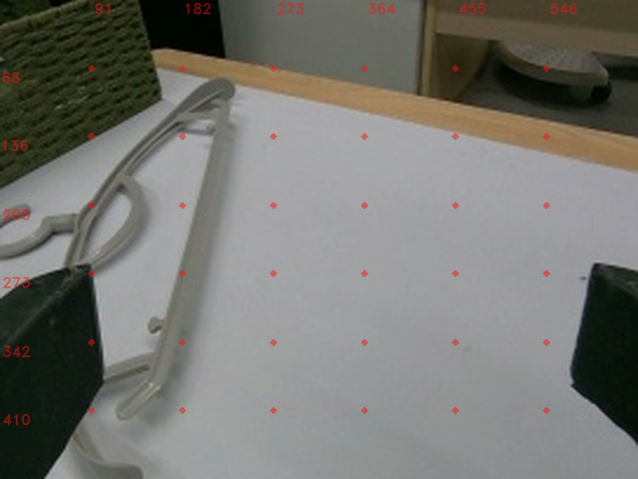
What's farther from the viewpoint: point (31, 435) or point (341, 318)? That would be point (341, 318).
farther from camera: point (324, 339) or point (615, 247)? Point (615, 247) sits farther back.
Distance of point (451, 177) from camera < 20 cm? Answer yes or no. no
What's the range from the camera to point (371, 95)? Roughly 55.8 cm from the viewpoint.
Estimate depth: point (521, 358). I'd say 27.2 cm.
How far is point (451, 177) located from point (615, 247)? Looks like 12.4 cm.
